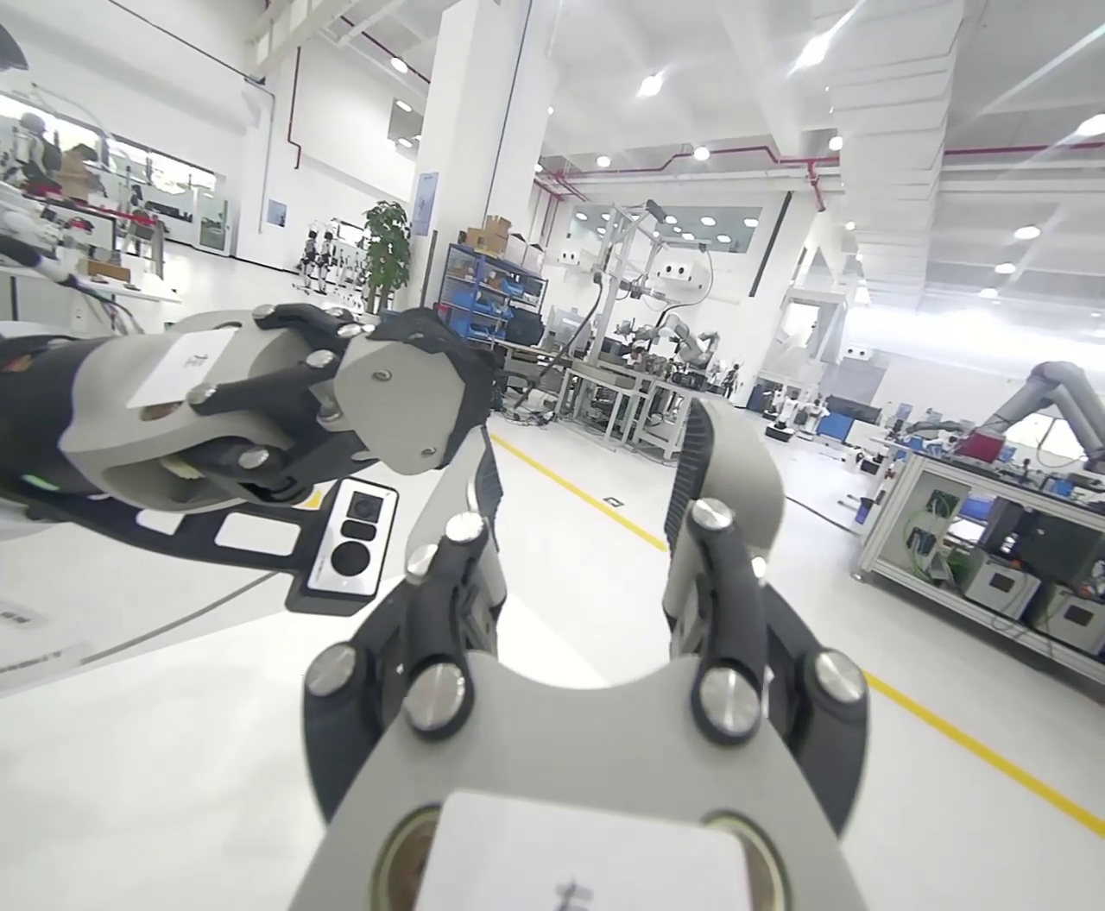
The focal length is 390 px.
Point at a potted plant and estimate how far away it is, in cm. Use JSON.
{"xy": [385, 223], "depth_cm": 496.8}
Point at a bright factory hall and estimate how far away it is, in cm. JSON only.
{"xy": [761, 279], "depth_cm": 639.0}
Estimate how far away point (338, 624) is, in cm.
42.3
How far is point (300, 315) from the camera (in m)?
0.141
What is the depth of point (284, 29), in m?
5.013
